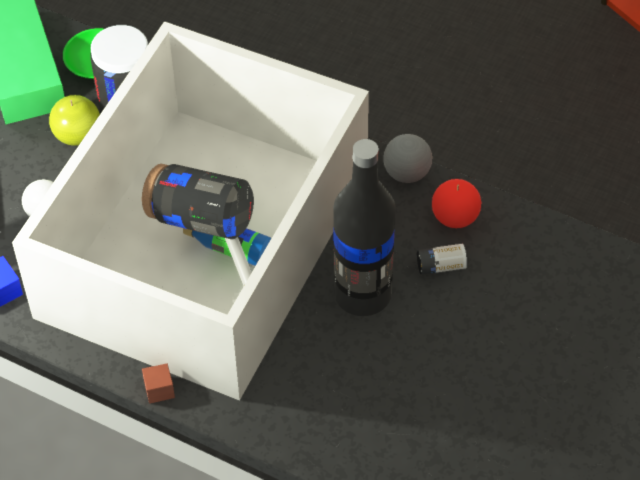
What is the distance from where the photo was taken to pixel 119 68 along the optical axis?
2.306m

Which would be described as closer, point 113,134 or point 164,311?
point 164,311

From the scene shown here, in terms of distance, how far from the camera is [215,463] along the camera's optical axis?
1727 mm

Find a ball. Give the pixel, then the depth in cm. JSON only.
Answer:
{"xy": [407, 158], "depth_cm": 230.3}

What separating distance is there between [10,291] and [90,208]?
0.150 m

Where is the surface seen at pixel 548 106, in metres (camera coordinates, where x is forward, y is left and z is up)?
(3.218, -0.430, 0.251)

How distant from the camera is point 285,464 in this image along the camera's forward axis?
2.103 meters

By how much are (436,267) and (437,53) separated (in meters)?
1.127

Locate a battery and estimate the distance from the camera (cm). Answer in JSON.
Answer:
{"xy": [441, 259], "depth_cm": 224.2}

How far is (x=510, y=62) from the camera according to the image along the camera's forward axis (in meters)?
3.282

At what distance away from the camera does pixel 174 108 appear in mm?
2410

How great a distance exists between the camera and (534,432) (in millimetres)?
2125

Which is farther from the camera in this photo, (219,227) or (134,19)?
(134,19)

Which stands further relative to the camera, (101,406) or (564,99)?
(564,99)

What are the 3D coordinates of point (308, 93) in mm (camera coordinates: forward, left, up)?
(2264, 15, 194)

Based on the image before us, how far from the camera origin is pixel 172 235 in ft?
7.554

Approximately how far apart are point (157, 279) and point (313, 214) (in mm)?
237

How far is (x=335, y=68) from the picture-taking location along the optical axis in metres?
3.278

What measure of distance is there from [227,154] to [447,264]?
1.180 feet
